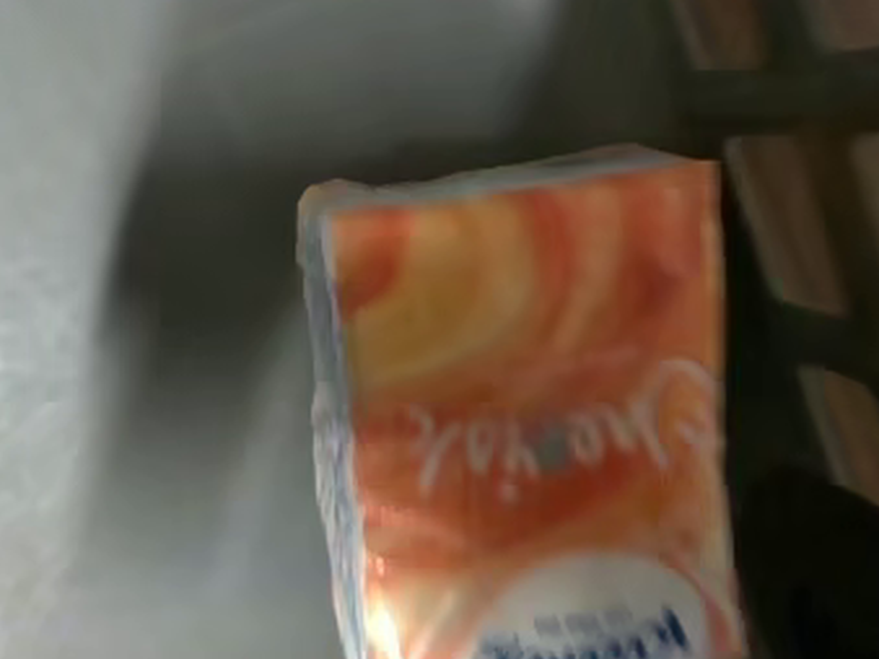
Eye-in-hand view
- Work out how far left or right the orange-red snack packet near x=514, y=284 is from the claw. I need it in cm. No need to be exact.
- Compared with the fingertips, the orange-red snack packet near x=514, y=284 sits off to the side by 2 cm to the right.
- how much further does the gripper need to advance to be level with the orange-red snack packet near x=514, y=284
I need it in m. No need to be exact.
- In the pointing direction, the distance still to close between the jaws and the orange-red snack packet near x=514, y=284 is 0.02 m.
